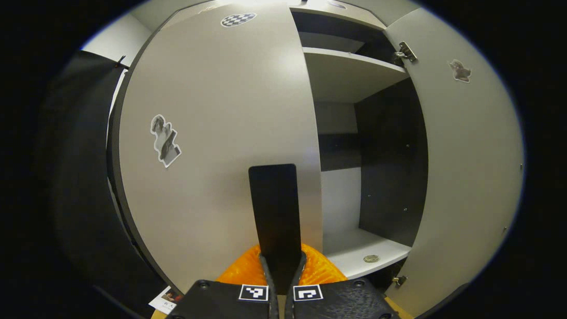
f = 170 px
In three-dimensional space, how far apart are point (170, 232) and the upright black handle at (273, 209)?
13.4 centimetres
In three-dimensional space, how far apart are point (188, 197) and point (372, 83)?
41.3 centimetres
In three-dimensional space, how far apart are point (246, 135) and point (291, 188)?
7.9 centimetres
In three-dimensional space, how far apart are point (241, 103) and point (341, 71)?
23.1 centimetres
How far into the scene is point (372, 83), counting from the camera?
30.0 centimetres
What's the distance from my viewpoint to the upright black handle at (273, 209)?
10.8 centimetres
